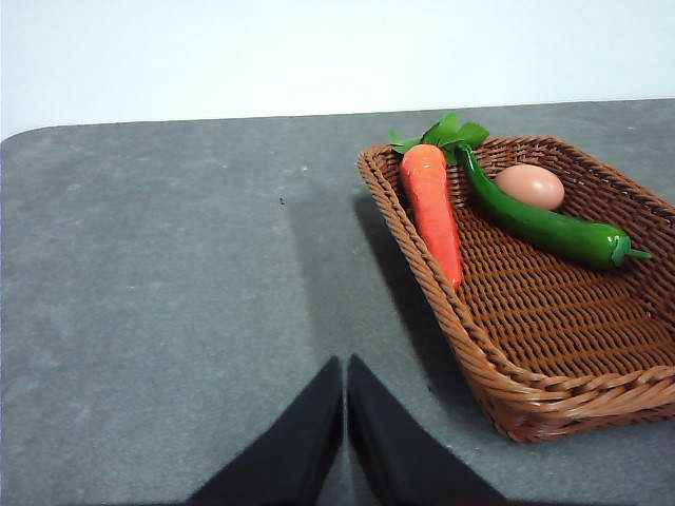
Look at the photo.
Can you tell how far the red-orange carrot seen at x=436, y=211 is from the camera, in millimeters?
355 mm
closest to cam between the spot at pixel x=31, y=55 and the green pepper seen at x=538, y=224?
The green pepper seen at x=538, y=224
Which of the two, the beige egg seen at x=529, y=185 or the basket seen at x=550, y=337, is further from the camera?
The beige egg
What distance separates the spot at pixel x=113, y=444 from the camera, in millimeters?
247 mm
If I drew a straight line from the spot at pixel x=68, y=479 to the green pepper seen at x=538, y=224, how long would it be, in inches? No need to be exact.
13 in
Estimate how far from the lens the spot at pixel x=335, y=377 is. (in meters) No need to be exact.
0.11 m
